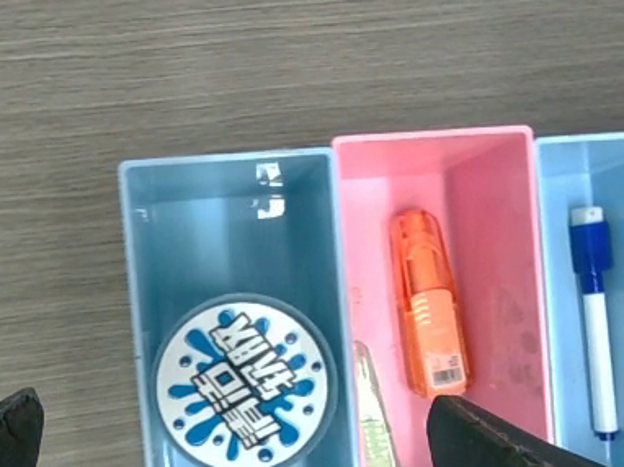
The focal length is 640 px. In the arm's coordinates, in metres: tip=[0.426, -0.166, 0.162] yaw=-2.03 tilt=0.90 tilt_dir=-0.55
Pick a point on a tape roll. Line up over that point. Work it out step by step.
Tape roll: pixel (242, 381)
Spot straight below the gripper: (222, 385)
Gap right in the image ≈ 0.007 m
Gap up in the image ≈ 0.001 m
Image right, in the arm's axes = (cos(yaw), sin(yaw)) = (cos(-2.03), sin(-2.03)) = (-0.443, -0.896)
Image up, in the arm's axes = (-sin(yaw), cos(yaw)) = (0.896, -0.443)
Move = gap right × image right + gap up × image up = 0.007 × (-0.443, -0.896) + 0.001 × (0.896, -0.443) = (-0.002, -0.007) m
Target = tip + move = (0.426, -0.166) + (-0.002, -0.007) = (0.424, -0.173) m
Length of the move = √((-0.002)² + (-0.007)²) = 0.007 m
Already lined up (within 0.02 m)? 0.007 < 0.02, so yes
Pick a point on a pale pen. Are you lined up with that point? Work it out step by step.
Pale pen: pixel (378, 446)
Spot straight below the gripper: (222, 385)
Gap right in the image ≈ 0.076 m
Gap up in the image ≈ -0.035 m
Image right, in the arm's axes = (cos(yaw), sin(yaw)) = (cos(-2.03), sin(-2.03)) = (-0.443, -0.896)
Image up, in the arm's axes = (-sin(yaw), cos(yaw)) = (0.896, -0.443)
Move = gap right × image right + gap up × image up = 0.076 × (-0.443, -0.896) + (-0.035) × (0.896, -0.443) = (-0.065, -0.053) m
Target = tip + move = (0.426, -0.166) + (-0.065, -0.053) = (0.361, -0.219) m
Length of the move = √((-0.065)² + (-0.053)²) = 0.084 m
Lined up (within 0.02 m)? 0.084 ≥ 0.02, so no
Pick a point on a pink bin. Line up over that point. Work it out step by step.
Pink bin: pixel (497, 291)
Spot straight below the gripper: (222, 385)
Gap right in the image ≈ 0.116 m
Gap up in the image ≈ 0.035 m
Image right, in the arm's axes = (cos(yaw), sin(yaw)) = (cos(-2.03), sin(-2.03)) = (-0.443, -0.896)
Image up, in the arm's axes = (-sin(yaw), cos(yaw)) = (0.896, -0.443)
Move = gap right × image right + gap up × image up = 0.116 × (-0.443, -0.896) + 0.035 × (0.896, -0.443) = (-0.020, -0.119) m
Target = tip + move = (0.426, -0.166) + (-0.020, -0.119) = (0.406, -0.285) m
Length of the move = √((-0.020)² + (-0.119)²) = 0.121 m
Already lined up (within 0.02 m)? 0.121 ≥ 0.02, so no
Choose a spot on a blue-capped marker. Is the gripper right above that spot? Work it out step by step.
Blue-capped marker: pixel (593, 324)
Spot straight below the gripper: (222, 385)
Gap right in the image ≈ 0.184 m
Gap up in the image ≈ 0.022 m
Image right, in the arm's axes = (cos(yaw), sin(yaw)) = (cos(-2.03), sin(-2.03)) = (-0.443, -0.896)
Image up, in the arm's axes = (-sin(yaw), cos(yaw)) = (0.896, -0.443)
Move = gap right × image right + gap up × image up = 0.184 × (-0.443, -0.896) + 0.022 × (0.896, -0.443) = (-0.062, -0.175) m
Target = tip + move = (0.426, -0.166) + (-0.062, -0.175) = (0.364, -0.341) m
Length of the move = √((-0.062)² + (-0.175)²) = 0.186 m
Lined up (within 0.02 m)? 0.186 ≥ 0.02, so no
